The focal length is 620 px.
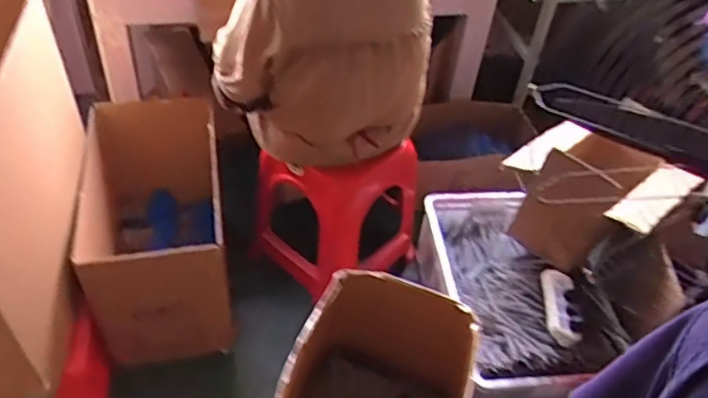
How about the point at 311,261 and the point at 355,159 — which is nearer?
the point at 355,159

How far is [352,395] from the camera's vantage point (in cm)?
146.6

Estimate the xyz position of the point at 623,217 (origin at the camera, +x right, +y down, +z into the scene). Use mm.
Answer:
(620, 43, 1423)

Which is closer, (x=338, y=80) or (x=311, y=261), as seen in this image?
(x=338, y=80)

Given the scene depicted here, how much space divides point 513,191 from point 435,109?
383 mm

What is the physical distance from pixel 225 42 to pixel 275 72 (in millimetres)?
126

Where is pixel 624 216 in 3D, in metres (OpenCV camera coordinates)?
(0.625, 0.041, 1.425)

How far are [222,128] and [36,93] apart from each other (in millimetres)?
707

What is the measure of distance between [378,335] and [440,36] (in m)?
1.296

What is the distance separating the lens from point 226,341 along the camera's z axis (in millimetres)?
1635

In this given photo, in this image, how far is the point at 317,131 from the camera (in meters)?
1.442

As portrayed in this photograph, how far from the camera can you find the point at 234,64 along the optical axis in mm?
1273

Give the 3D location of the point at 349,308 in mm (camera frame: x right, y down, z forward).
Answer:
(-10, 242, 1359)

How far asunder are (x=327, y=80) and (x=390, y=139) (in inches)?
12.92

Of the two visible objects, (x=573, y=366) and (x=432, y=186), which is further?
(x=432, y=186)

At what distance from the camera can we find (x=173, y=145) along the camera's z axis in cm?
183.2

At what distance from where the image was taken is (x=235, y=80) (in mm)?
1295

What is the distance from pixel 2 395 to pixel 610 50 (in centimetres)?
253.1

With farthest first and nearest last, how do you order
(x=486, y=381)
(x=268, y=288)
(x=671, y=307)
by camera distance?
(x=268, y=288), (x=486, y=381), (x=671, y=307)

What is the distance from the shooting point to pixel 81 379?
4.717 ft

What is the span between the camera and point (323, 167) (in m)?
1.554

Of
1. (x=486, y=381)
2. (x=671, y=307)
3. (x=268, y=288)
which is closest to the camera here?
(x=671, y=307)

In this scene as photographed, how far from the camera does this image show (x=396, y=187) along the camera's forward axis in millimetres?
1734
